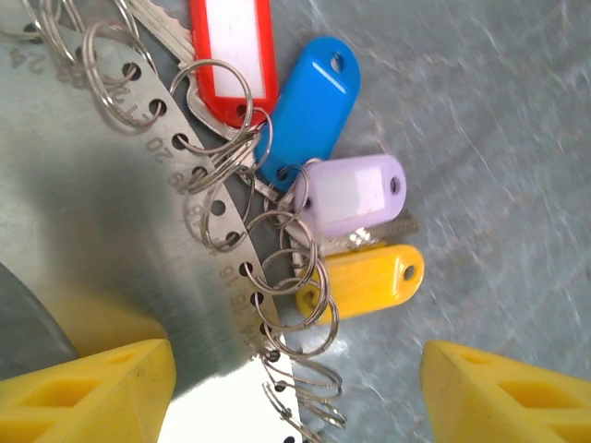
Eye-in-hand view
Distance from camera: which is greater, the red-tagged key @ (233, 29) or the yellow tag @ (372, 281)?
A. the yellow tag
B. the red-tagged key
A. the yellow tag
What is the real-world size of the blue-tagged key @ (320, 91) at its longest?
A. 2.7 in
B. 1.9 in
B. 1.9 in
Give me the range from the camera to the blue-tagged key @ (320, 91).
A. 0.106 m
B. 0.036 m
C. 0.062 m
A. 0.106 m
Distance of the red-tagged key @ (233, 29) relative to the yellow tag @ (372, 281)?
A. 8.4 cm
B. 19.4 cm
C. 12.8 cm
A. 8.4 cm
